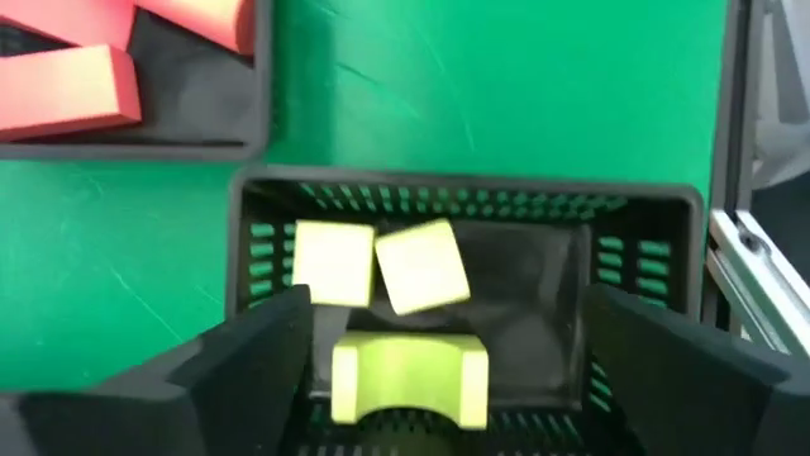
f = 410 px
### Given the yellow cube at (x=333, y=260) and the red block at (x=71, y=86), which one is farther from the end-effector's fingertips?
red block

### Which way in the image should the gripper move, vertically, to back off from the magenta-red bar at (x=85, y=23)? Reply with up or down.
down

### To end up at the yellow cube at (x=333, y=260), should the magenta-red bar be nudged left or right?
right

